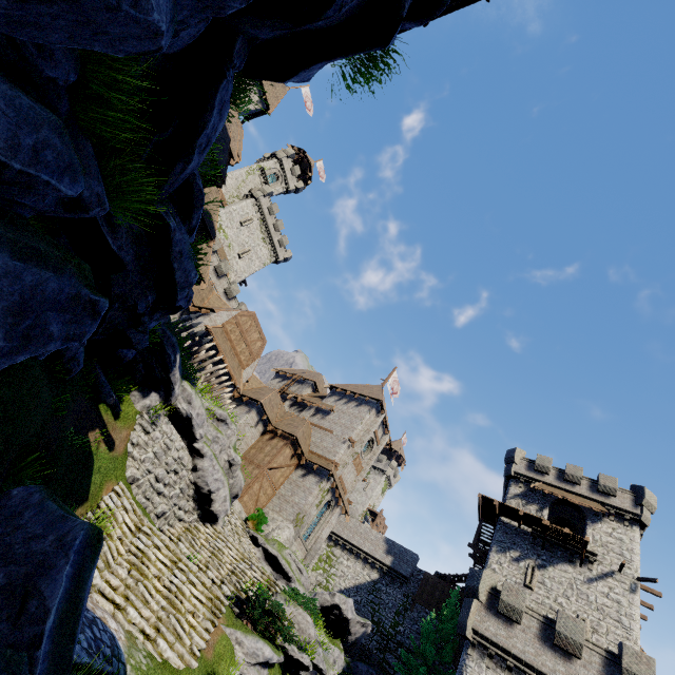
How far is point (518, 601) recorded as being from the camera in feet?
68.9

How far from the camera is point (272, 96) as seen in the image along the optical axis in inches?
1298

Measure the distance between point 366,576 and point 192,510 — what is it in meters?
28.7

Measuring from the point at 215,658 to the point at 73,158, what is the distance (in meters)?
13.4

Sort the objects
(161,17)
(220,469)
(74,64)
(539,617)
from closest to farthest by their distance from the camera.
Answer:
(161,17) → (74,64) → (220,469) → (539,617)

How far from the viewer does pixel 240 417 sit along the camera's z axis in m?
28.6

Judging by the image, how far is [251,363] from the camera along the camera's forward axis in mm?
28156

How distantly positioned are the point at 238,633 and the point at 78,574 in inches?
374

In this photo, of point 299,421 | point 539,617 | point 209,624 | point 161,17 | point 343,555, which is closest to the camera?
point 161,17

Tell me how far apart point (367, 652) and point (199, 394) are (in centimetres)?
3171

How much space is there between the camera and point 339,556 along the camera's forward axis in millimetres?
38969

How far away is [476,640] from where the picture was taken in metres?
20.5

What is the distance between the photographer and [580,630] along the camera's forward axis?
19.3 meters

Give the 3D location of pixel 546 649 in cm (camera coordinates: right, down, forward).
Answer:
(1203, 1791, 1939)

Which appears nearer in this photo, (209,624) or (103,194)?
(103,194)

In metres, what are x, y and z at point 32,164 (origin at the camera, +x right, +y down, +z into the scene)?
(-2.69, -1.53, 2.98)

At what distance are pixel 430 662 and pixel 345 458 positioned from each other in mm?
15997

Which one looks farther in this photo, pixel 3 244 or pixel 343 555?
pixel 343 555

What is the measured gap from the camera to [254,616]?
12414 mm

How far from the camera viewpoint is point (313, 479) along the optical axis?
28953 millimetres

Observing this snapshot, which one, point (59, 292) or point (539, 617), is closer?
point (59, 292)

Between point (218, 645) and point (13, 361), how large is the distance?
11.5 m

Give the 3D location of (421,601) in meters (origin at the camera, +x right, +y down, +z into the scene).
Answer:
(8.35, 26.30, 33.59)
